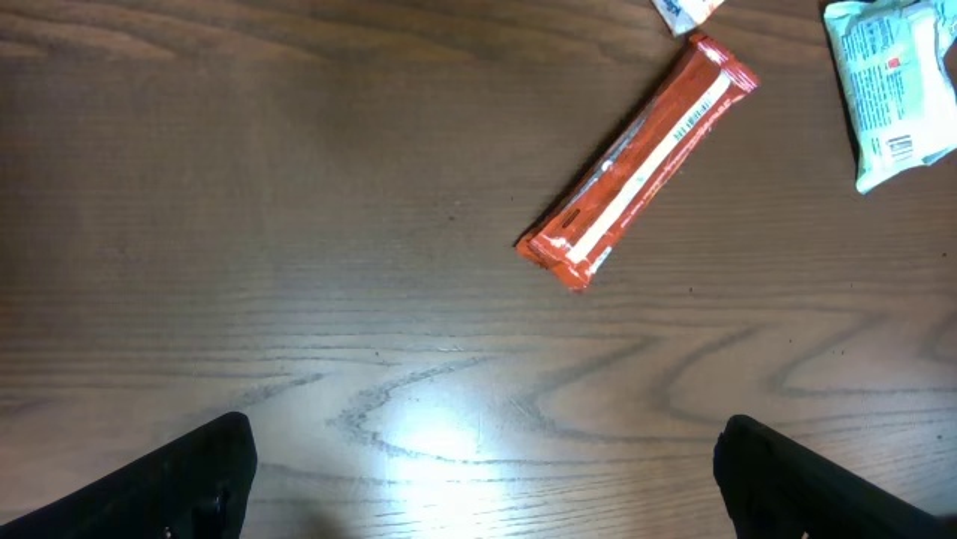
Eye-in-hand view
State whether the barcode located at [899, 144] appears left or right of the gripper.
Right
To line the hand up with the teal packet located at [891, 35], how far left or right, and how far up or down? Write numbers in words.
Right by twenty-eight centimetres / up by seven centimetres
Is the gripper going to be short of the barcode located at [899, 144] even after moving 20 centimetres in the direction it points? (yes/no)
Yes
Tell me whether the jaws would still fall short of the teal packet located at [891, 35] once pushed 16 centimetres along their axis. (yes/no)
Yes
